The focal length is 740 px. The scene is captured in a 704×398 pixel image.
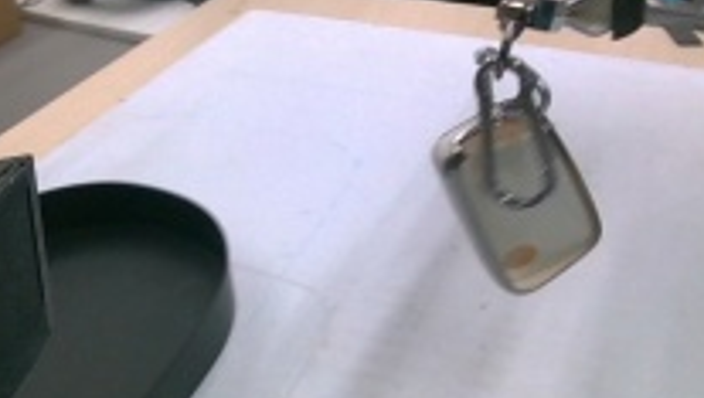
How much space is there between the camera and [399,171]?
18.24 inches

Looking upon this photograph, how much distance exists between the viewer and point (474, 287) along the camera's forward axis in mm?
378

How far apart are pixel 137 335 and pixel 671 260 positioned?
0.27m

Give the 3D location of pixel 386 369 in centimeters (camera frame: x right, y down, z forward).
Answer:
(1.5, 7.5, 33.7)

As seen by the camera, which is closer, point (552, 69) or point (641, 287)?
point (641, 287)

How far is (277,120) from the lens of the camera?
0.52m

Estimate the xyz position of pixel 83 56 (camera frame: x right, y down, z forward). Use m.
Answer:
(-0.809, -0.431, 2.164)

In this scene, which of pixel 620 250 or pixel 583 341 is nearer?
pixel 583 341

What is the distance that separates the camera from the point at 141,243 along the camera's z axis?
0.41 meters

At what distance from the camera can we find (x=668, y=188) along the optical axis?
440 millimetres

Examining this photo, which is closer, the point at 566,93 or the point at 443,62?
the point at 566,93

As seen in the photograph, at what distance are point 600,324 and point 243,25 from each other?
430 millimetres

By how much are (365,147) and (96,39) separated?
6.613 ft

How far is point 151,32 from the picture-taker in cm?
220.9

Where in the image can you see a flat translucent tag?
(522,205)

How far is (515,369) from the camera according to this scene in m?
0.34

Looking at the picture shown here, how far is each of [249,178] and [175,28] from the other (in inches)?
12.43

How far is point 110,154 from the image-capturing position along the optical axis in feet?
1.60
